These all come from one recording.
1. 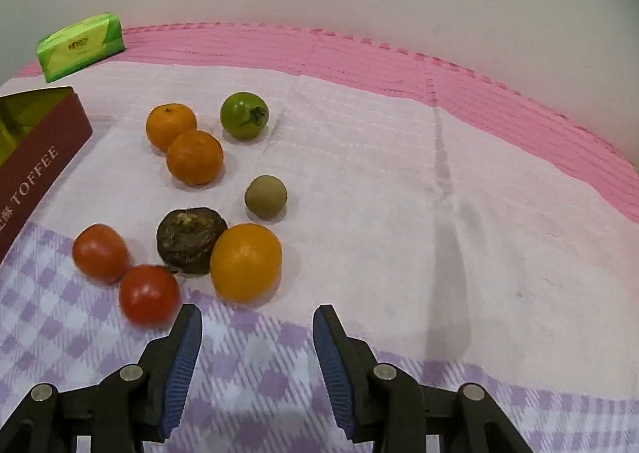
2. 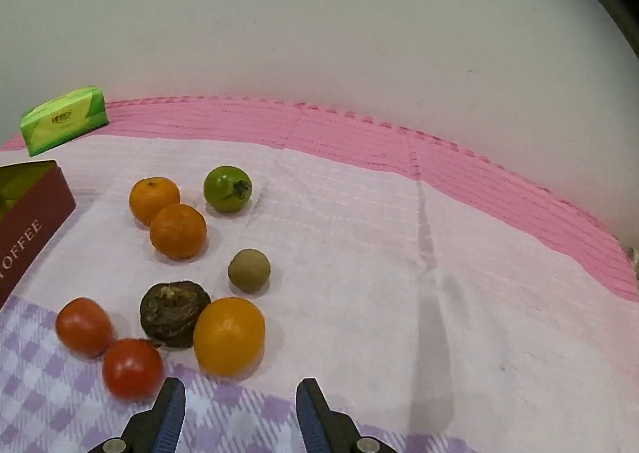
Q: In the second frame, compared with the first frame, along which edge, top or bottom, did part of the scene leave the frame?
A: bottom
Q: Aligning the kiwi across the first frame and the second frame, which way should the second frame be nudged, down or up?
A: up
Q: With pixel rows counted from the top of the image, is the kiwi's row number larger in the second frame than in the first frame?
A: yes
